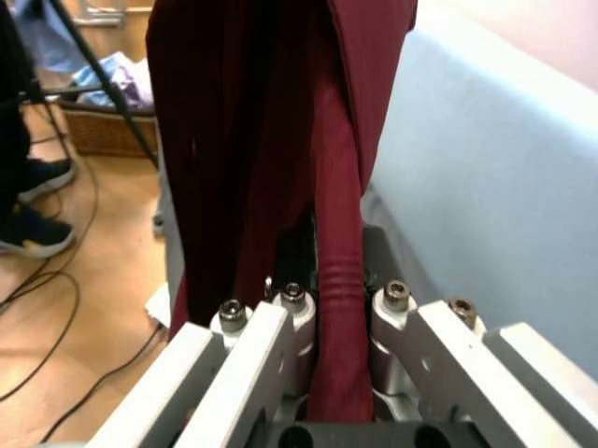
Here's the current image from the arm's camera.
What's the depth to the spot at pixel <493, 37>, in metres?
Depth: 0.608 metres.
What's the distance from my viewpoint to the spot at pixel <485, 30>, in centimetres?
Around 62.5 centimetres.
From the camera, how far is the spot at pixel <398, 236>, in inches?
32.3 inches, roughly.
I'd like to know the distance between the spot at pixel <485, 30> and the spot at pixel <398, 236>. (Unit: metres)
I'd say 0.396 metres.
